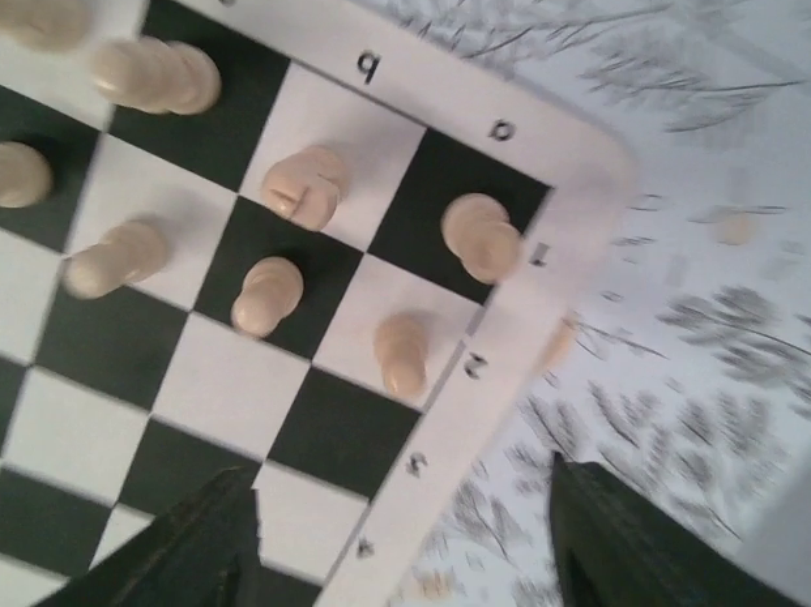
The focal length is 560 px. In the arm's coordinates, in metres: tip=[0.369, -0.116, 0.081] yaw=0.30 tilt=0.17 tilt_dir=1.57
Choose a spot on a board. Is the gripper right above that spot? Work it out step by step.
Board: at (52, 410)
Spot straight below the gripper: (406, 370)
Error right in the image: about -0.107 m
Error up in the image: about -0.017 m
Image right, in the arm's axes = (cos(yaw), sin(yaw)) = (cos(0.30), sin(0.30)) = (0.955, 0.296)
Image up, in the arm's axes = (-sin(yaw), cos(yaw)) = (-0.296, 0.955)
Move = error right * image right + error up * image up = -0.107 * (0.955, 0.296) + (-0.017) * (-0.296, 0.955) = (-0.097, -0.048) m
Target = tip + move = (0.369, -0.116) + (-0.097, -0.048) = (0.272, -0.164) m
Distance to move = sqrt((-0.097)^2 + (-0.048)^2) = 0.108 m
Lined up (within 0.02 m)? 0.108 >= 0.02, so no
